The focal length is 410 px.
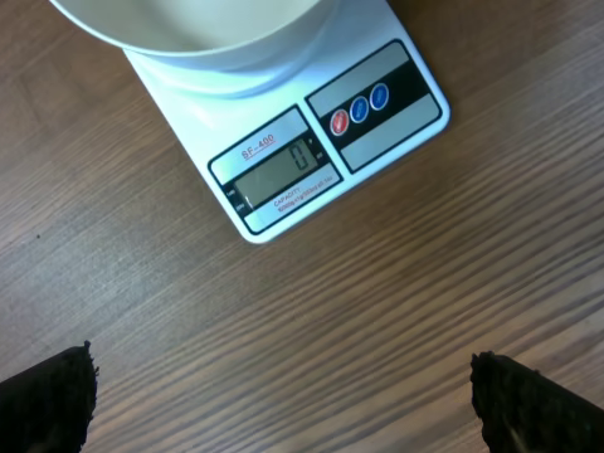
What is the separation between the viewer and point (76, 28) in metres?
0.280

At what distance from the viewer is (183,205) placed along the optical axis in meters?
0.280

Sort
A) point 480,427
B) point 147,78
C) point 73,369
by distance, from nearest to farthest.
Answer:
point 73,369 → point 147,78 → point 480,427

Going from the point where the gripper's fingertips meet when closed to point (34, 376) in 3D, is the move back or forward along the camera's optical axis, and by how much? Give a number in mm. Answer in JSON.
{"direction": "back", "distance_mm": 21}

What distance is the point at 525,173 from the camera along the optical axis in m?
0.268

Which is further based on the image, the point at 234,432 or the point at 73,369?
the point at 234,432

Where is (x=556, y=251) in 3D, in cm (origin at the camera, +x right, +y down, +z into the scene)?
(16.7, 1.6, 26.9)

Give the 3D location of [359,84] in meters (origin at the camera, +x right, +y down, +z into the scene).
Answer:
(0.035, -0.086, 0.250)

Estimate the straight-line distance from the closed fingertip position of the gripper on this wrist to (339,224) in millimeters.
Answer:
185

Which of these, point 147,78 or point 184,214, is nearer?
point 147,78

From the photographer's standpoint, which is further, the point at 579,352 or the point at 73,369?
the point at 579,352

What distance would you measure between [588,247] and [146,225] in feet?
0.969

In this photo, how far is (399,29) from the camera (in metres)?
0.247

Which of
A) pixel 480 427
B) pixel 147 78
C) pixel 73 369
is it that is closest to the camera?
pixel 73 369

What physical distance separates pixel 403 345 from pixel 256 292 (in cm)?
10.6

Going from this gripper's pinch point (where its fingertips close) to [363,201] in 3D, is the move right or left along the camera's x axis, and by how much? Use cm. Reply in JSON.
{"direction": "right", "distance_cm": 4.3}

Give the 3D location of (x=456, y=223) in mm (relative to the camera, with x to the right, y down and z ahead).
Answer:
(102, -2, 272)

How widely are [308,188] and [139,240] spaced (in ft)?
0.410

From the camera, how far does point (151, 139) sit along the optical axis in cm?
27.9

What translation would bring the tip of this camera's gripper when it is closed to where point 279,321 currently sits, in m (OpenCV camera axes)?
(-0.012, 0.031, 0.184)

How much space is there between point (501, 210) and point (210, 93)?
0.200 meters

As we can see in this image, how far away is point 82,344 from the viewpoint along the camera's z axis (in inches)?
11.26

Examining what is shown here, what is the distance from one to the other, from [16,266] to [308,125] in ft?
0.756

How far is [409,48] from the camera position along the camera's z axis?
0.816 feet

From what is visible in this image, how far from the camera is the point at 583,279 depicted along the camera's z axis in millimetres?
269

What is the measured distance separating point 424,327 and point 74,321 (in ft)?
0.801

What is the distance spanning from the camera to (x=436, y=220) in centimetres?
27.2
